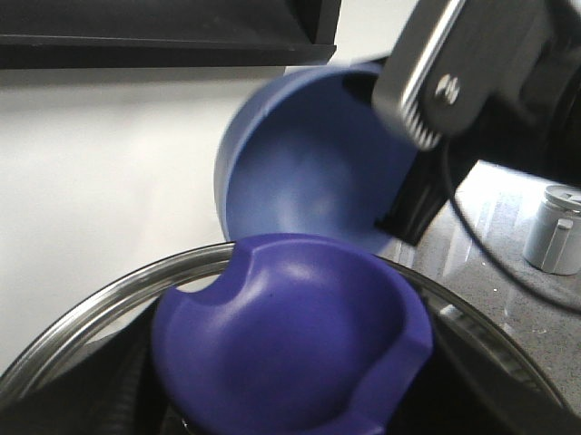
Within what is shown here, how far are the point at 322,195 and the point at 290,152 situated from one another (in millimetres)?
41

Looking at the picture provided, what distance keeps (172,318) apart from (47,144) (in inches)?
14.70

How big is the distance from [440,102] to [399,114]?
0.016 m

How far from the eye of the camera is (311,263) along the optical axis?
0.103 m

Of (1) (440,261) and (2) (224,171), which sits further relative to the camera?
(1) (440,261)

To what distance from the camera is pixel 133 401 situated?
69mm

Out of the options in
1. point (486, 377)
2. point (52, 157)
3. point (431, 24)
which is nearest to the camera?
point (486, 377)

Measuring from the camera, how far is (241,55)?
438mm

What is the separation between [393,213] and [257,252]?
161mm

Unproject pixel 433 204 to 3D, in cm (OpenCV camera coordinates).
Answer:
(7.4, 0.3, 23.2)

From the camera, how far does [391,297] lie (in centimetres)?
9.2

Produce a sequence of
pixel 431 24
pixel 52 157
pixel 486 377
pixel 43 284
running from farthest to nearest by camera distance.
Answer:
1. pixel 43 284
2. pixel 52 157
3. pixel 431 24
4. pixel 486 377

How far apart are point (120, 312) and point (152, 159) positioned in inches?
12.93

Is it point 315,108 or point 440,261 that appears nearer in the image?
point 315,108

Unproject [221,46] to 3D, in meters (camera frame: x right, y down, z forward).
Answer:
(-0.065, -0.142, 0.416)

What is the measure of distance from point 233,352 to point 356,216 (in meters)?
0.232

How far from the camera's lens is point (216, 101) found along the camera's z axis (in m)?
0.509

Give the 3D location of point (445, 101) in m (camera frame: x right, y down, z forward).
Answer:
(0.057, -0.036, 0.166)

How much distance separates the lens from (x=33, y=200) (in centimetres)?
40.4

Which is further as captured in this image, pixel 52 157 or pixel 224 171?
pixel 52 157

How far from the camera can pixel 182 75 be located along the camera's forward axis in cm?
46.8

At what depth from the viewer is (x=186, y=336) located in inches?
3.26

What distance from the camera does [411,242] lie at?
24.1 centimetres
